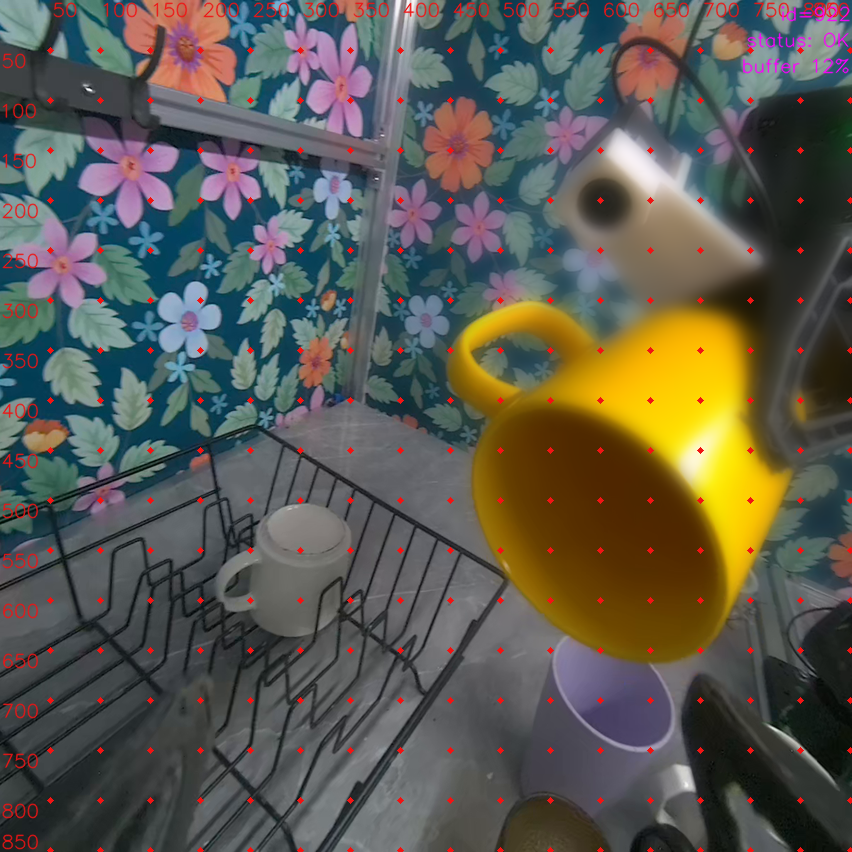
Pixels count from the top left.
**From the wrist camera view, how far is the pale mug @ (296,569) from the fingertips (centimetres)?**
Approximately 34.1 cm.

